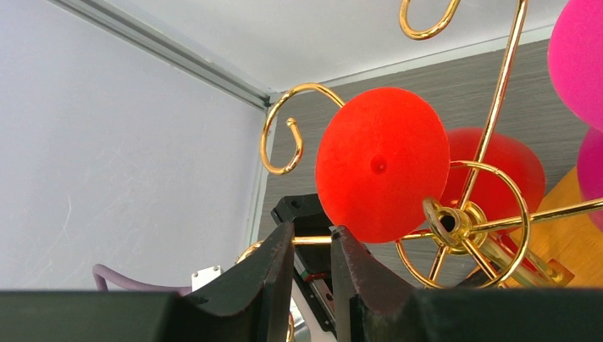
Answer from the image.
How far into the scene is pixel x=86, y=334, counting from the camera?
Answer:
approx. 31 mm
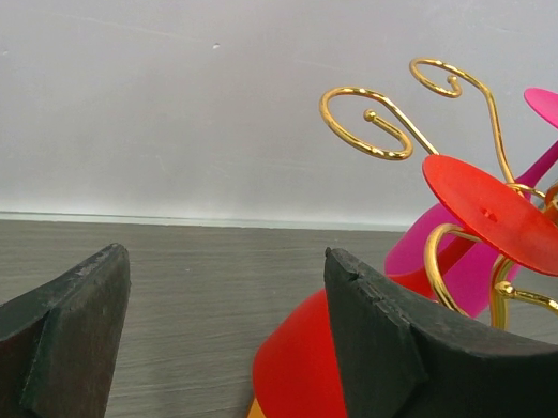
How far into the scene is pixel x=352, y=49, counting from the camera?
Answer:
approx. 519 mm
